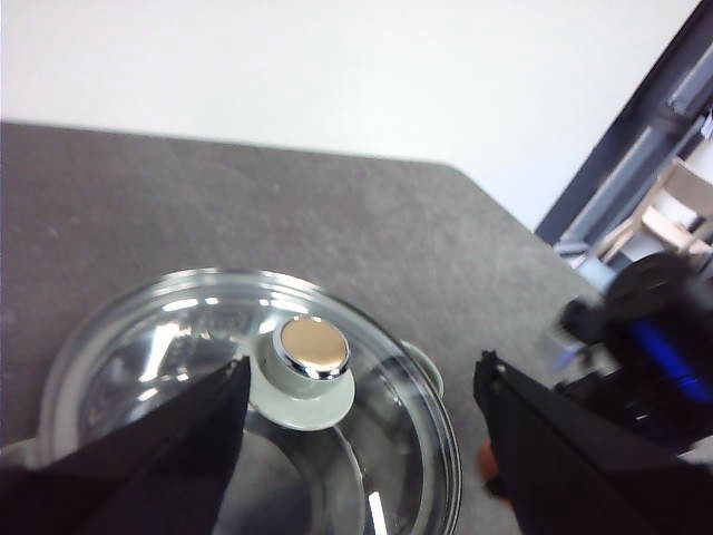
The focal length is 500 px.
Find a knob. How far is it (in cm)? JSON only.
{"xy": [312, 348], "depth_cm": 27.5}
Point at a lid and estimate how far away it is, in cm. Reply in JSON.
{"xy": [198, 346], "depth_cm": 36.0}
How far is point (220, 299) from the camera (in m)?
0.37
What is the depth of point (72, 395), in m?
0.27
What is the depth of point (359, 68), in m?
0.89
